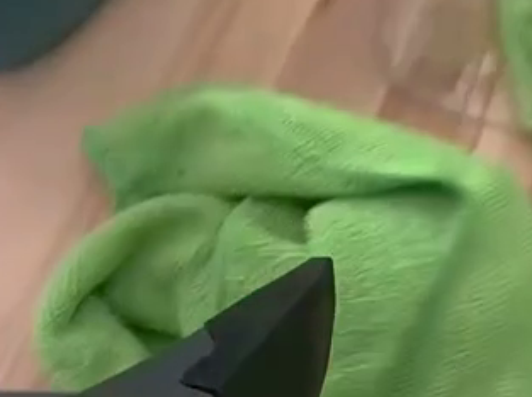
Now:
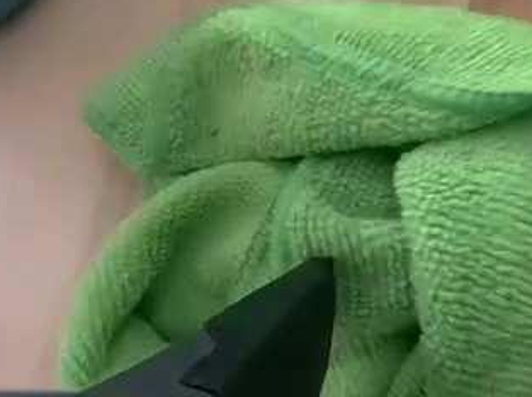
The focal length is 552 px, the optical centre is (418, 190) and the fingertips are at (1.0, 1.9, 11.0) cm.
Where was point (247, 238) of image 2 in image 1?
[194, 247]
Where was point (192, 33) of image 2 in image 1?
[183, 103]
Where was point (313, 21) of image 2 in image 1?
[268, 108]
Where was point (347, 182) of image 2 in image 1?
[274, 218]
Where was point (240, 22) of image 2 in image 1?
[221, 102]
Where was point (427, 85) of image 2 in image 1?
[336, 162]
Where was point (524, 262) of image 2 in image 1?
[388, 286]
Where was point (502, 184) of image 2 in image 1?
[379, 233]
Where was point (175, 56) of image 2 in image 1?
[167, 116]
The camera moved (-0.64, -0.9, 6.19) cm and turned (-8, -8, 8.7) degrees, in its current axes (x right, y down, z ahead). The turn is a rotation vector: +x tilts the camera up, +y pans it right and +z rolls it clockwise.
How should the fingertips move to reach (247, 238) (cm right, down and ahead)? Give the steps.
In image 1: (194, 247)
Lens distortion: small
Without the rotation = (194, 247) rotated by (8, 8, -8.7) degrees = (285, 195)
Parallax in y = 195 − 238 = -43 px
Pixels from centre = 195 − 190 = 5 px
Depth = (focal length × move down − pixels from centre × move ahead) ÷ parallax = (552 × (-0.9) − 5 × 6.19) ÷ (-43) = (-496.8 − 30.95) ÷ (-43) = -527.75 ÷ (-43) = 12.3 cm
Right of the camera = (x − centre x) × depth ÷ focal length = (247 − 418) × 12.3 ÷ 552 = -3.8 cm
Down from the camera = (y − centre y) × depth ÷ focal length = (238 − 190) × 12.3 ÷ 552 = 1.1 cm
From the fingertips = (right, down, depth) − fingertips = (-3.8, 1.1, 12.3) − (1.0, 1.9, 11.0) = (-4.8, -0.8, 1.3) cm
If I closed now, would that point be between the fingertips? no
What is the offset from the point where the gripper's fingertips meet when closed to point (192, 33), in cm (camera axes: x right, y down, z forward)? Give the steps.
In image 1: (183, 103)
Lens distortion: small
Without the rotation = (183, 103) rotated by (8, 8, -8.7) degrees = (249, 59)
Parallax in x = 249 − 192 = 57 px
Pixels from centre = 249 − 418 = -169 px
Depth = (focal length × move right − pixels from centre × move ahead) ÷ parallax = (552 × (-0.64) − (-169) × 6.19) ÷ 57 = (-353.28 − (-1046.11)) ÷ 57 = 692.83 ÷ 57 = 12.2 cm
Right of the camera = (x − centre x) × depth ÷ focal length = (192 − 418) × 12.2 ÷ 552 = -5.0 cm
Down from the camera = (y − centre y) × depth ÷ focal length = (33 − 190) × 12.2 ÷ 552 = -3.5 cm
From the fingertips = (right, down, depth) − fingertips = (-5.0, -3.5, 12.2) − (1.0, 1.9, 11.0) = (-6.0, -5.4, 1.2) cm
If I closed now, would that point be between the fingertips? no
